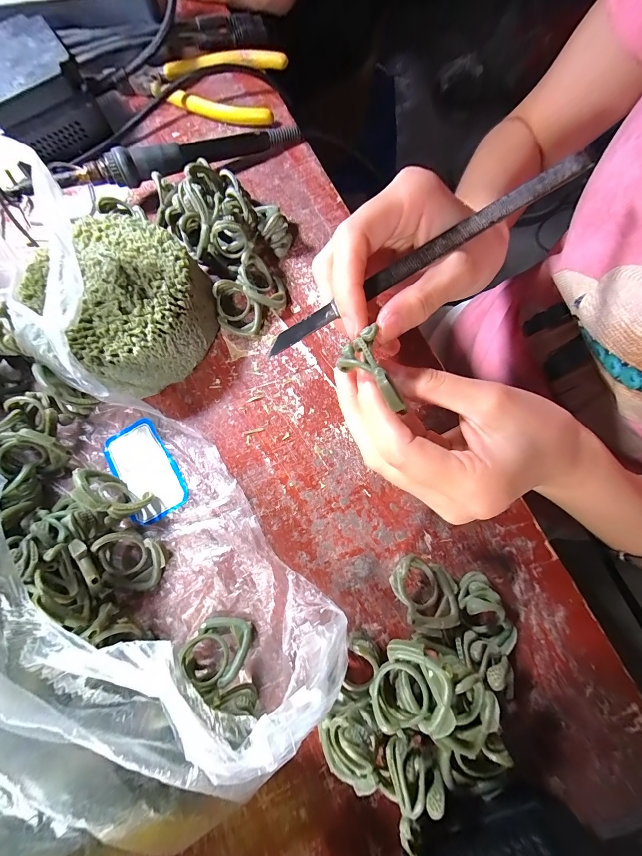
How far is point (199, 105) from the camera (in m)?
0.26
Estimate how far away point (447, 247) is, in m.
0.15
